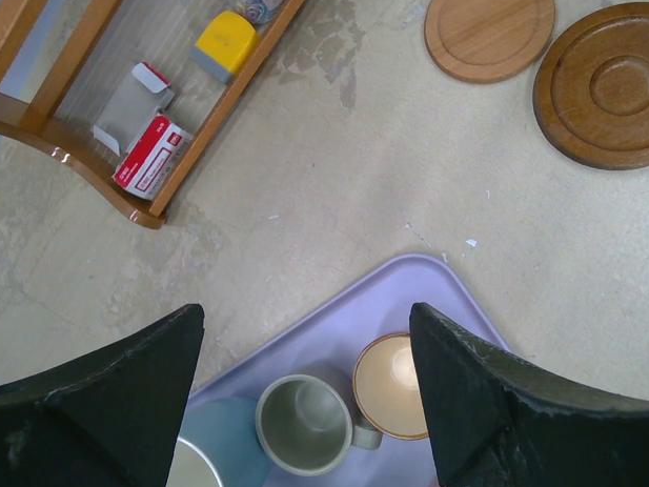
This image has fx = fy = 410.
Prompt: Taking depth into account, what's the distance between the point at 482,104 and the point at 300,151?
A. 206 millimetres B. 294 millimetres C. 144 millimetres
Response: C

Prompt: Quick check: how far is the point at 159,392 from the point at 512,371?
A. 54 millimetres B. 87 millimetres
Response: B

Prompt: Looking at this photo, is the point at 482,104 farther from the camera than the point at 159,392?
A. Yes B. No
Response: A

Prompt: For the point at 365,342 and the point at 512,371, whose distance to the camera is larger?
A. the point at 365,342 B. the point at 512,371
Response: A

Prompt: Give me the depth of the point at 458,342.
A. 59 millimetres B. 103 millimetres C. 181 millimetres D. 33 millimetres
Response: B

Prompt: What is the depth value of the point at 300,151?
A. 230 millimetres B. 338 millimetres
Response: B

Prompt: If I drew a straight line from the point at 365,342 to the point at 186,84, how long would it be?
A. 196 millimetres B. 276 millimetres
Response: B

